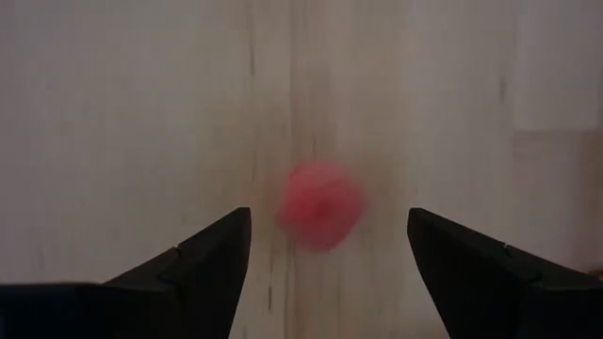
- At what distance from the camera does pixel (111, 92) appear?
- 0.106 metres.
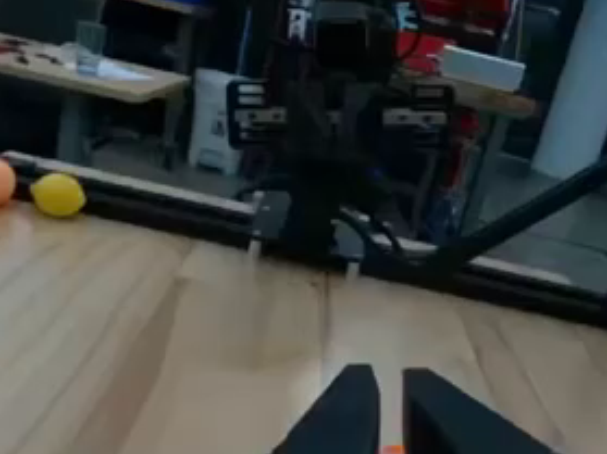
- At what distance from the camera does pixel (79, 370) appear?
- 0.457 metres.
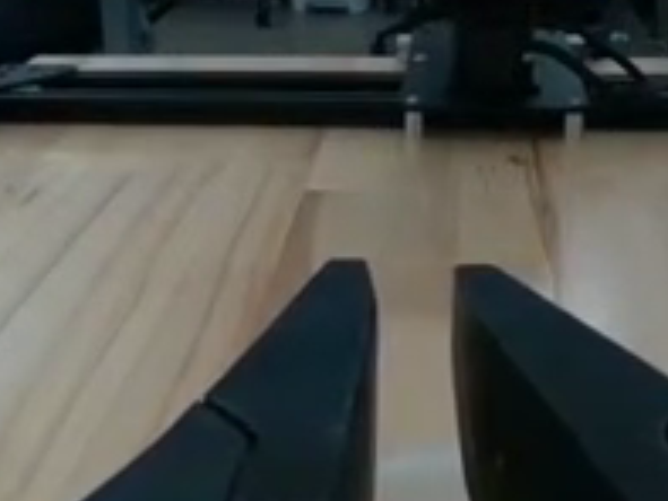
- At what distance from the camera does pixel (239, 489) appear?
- 0.065 metres.
